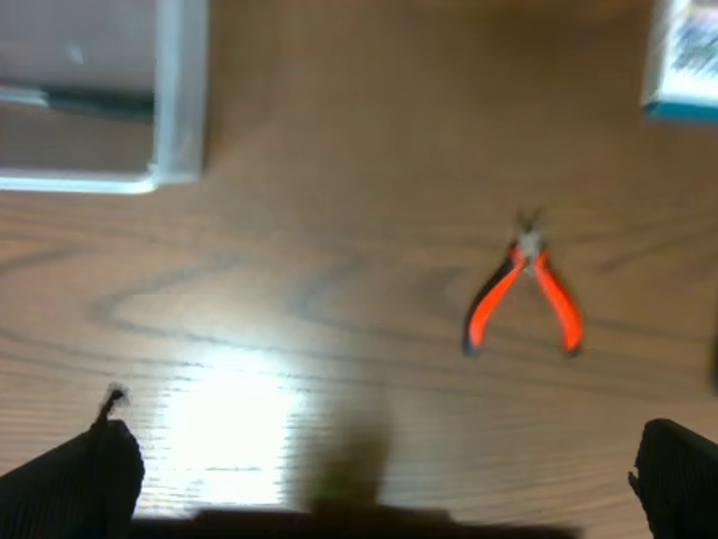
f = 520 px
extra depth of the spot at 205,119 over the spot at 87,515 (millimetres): 278
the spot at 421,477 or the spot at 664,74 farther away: spot at 421,477
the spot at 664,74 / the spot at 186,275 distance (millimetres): 354
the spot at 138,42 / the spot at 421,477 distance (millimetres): 367
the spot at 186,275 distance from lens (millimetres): 373
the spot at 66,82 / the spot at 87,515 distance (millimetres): 358
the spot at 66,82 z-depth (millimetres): 360
